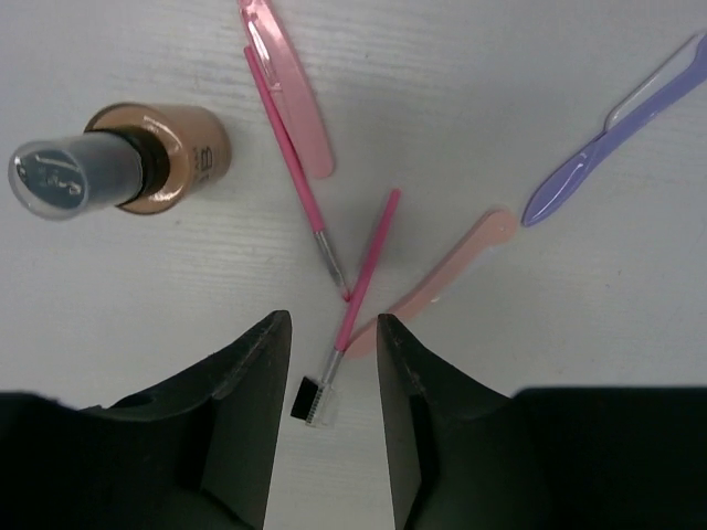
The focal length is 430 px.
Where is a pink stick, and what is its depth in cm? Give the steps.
Location: (373, 253)
Endpoints: (338, 350), (397, 188)
Span in the image = sqrt((397 - 338)**2 + (350 - 188)**2) = 172 px
Physical span ~ 8.5 cm
Depth = focal length * physical span / span in the image = 430 * 8.5 / 172 = 21.2 cm
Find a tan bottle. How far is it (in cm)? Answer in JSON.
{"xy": [140, 157], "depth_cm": 12.0}
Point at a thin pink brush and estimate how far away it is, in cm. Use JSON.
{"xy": [313, 396], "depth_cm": 23.0}
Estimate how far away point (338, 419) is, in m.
0.236
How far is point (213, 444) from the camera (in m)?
0.069
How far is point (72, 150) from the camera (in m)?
0.098
